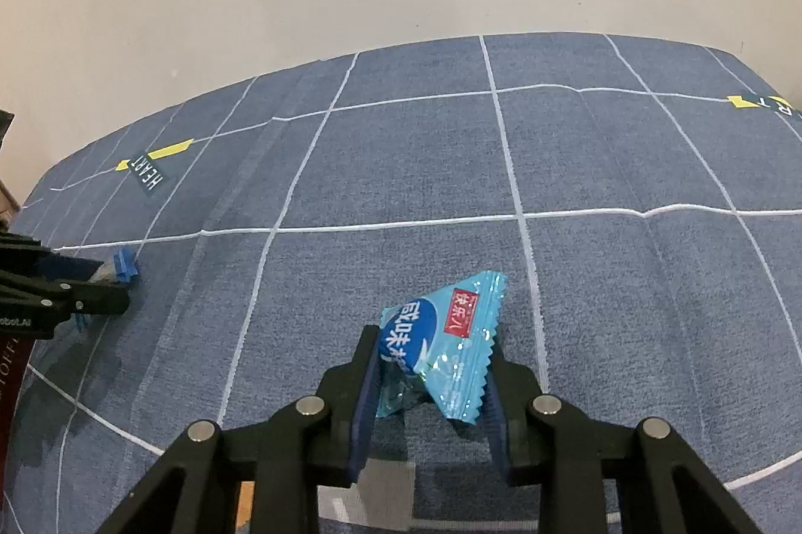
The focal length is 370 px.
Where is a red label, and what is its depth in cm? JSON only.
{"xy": [457, 325], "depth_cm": 10.0}
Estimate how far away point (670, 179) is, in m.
0.165
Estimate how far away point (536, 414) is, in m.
0.073
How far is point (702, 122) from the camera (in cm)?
19.4
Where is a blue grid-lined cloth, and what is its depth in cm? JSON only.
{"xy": [703, 268], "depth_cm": 12.8}
